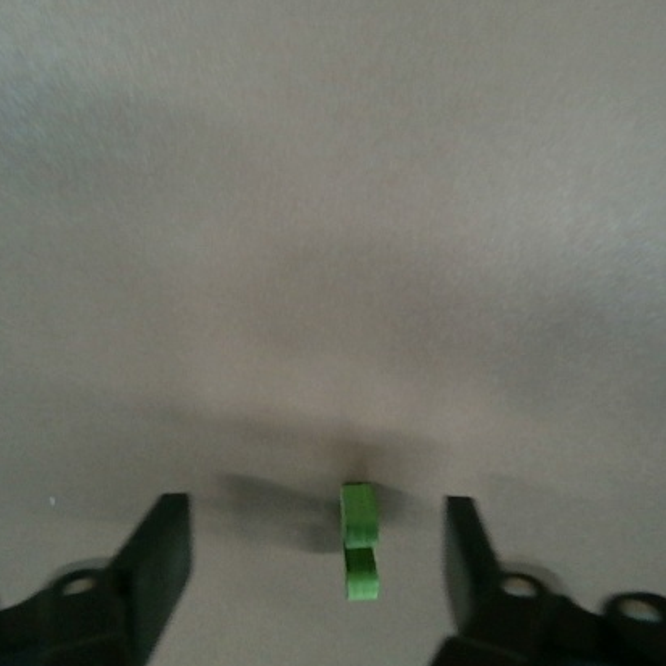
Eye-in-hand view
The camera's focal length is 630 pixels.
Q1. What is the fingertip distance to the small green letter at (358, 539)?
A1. 13 millimetres

